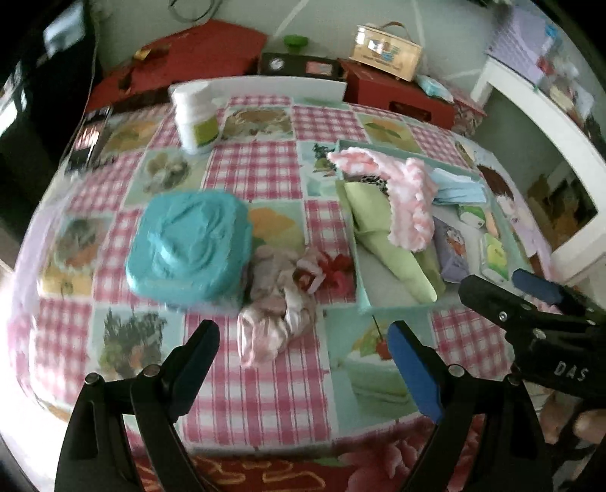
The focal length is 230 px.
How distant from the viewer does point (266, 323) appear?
171 millimetres

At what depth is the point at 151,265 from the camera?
4.71 inches

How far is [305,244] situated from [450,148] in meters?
0.425

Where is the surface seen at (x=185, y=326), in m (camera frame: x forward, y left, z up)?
(0.185, 0.105, -0.060)

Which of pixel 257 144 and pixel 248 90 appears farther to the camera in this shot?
pixel 248 90

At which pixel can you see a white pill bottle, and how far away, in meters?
[192, 114], 0.226 meters

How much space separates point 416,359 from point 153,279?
0.462 feet

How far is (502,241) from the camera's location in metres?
0.279

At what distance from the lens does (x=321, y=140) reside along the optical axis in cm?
32.4

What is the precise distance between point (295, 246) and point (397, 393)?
0.172 metres

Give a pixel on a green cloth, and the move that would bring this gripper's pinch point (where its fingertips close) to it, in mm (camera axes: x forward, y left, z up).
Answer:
[382,234], offset (85, -78, 60)

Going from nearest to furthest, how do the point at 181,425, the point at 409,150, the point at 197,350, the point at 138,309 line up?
the point at 197,350 < the point at 181,425 < the point at 138,309 < the point at 409,150

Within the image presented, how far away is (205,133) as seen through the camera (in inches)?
10.25

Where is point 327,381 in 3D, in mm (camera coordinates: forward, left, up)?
(175, -21, -101)

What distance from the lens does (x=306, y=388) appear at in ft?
0.558

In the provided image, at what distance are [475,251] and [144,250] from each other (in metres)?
0.369

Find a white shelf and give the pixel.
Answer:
(548, 114)

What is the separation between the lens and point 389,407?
0.165 meters

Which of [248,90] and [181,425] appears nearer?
[181,425]

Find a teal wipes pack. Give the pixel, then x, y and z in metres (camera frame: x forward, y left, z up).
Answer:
[188,245], at (0.126, 0.067, 0.009)

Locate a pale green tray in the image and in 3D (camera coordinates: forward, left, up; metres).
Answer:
[394,309], at (0.196, -0.083, -0.044)

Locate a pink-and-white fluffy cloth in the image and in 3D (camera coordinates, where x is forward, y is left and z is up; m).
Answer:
[411, 201], at (0.207, -0.108, 0.058)

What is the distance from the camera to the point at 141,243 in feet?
0.411
